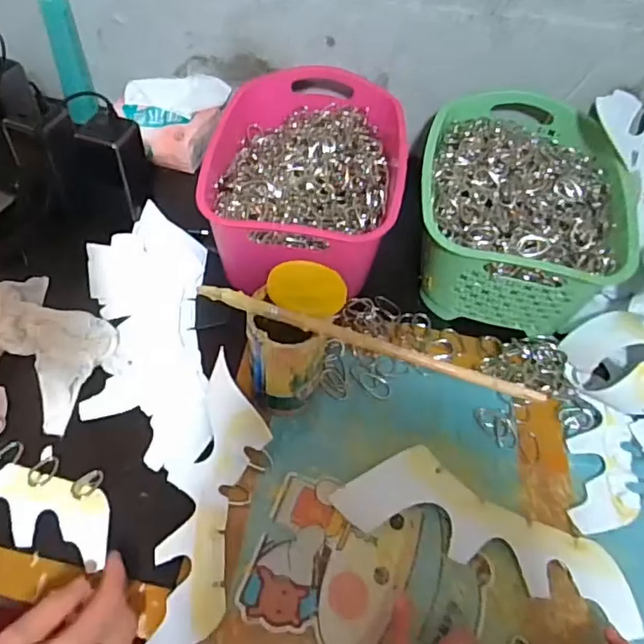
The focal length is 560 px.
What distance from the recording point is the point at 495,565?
47.5cm

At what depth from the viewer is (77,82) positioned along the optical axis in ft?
2.28

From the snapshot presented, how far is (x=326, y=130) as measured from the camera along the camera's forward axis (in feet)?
2.04

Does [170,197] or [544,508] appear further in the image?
[170,197]

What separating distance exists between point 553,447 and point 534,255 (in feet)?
0.58

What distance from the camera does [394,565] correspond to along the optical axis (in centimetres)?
46.8

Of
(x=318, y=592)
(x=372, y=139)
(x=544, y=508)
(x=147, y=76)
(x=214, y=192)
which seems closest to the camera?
(x=318, y=592)

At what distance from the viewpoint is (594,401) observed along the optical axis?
21.85 inches

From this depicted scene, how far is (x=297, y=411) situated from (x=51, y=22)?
55.5 cm

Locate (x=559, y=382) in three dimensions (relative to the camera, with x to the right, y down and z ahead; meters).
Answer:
(0.223, 0.054, 0.563)

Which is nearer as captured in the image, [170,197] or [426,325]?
[426,325]

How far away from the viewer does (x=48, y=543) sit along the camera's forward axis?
0.45m

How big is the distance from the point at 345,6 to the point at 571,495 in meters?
0.55

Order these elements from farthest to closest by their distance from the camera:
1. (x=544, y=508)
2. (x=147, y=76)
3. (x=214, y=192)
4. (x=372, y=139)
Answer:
(x=147, y=76) → (x=372, y=139) → (x=214, y=192) → (x=544, y=508)

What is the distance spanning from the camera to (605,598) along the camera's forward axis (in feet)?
1.53

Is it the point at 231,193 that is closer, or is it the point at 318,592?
the point at 318,592

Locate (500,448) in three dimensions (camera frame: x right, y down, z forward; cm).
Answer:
(15.9, 11.1, 53.6)

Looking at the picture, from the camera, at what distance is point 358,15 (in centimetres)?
61.9

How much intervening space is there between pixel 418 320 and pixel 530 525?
21.0cm

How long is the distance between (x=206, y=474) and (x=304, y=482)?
8.4cm

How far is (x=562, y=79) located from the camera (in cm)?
64.6

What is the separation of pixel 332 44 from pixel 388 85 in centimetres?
8.7

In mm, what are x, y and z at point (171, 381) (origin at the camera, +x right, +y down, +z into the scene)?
(-144, 54, 532)
